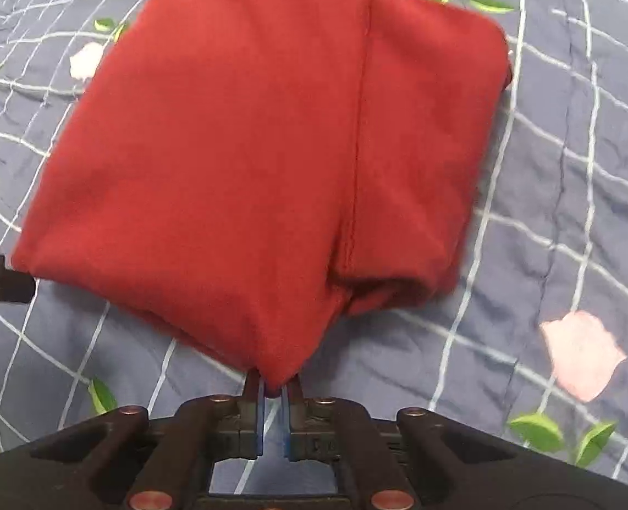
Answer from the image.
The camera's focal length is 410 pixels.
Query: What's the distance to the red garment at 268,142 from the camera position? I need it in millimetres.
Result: 188 mm
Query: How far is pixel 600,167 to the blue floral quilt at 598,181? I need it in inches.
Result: 0.4 in
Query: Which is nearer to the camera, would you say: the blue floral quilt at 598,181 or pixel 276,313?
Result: pixel 276,313
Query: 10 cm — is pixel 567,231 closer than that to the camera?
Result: no
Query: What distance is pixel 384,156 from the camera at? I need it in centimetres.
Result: 18.3 cm
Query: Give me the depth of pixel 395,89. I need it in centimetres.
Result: 19.0 cm
